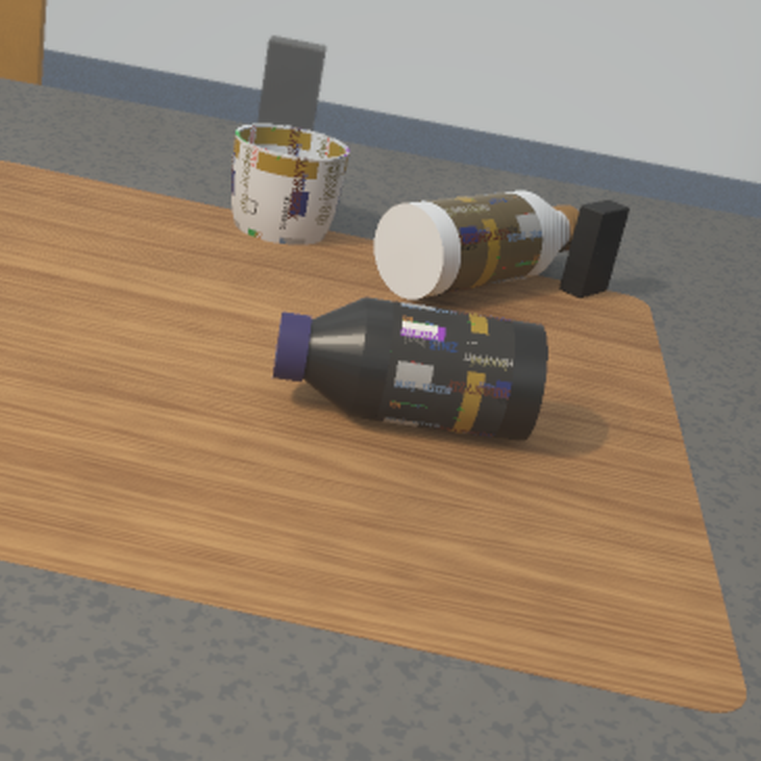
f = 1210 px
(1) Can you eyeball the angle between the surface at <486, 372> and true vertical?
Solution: approx. 28 deg
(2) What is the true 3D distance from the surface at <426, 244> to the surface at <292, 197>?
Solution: approx. 9.8 cm
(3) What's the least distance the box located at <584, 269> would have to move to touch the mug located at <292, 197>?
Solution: approx. 14.6 cm
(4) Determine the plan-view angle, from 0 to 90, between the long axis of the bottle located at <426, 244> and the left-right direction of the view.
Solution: approx. 44 deg
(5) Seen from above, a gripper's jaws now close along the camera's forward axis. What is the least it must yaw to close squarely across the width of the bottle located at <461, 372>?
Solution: approx. 2 deg
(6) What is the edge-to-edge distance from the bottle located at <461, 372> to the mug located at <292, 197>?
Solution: approx. 18.4 cm
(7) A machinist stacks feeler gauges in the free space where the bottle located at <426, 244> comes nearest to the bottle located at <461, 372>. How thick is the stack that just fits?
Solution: approx. 10.9 cm
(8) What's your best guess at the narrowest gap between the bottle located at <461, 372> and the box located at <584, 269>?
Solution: approx. 18.6 cm
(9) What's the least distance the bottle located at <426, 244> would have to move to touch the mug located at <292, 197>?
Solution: approx. 5.1 cm
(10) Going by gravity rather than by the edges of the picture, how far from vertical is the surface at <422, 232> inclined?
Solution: approx. 0 deg
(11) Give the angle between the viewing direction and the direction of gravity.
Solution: approx. 65 deg
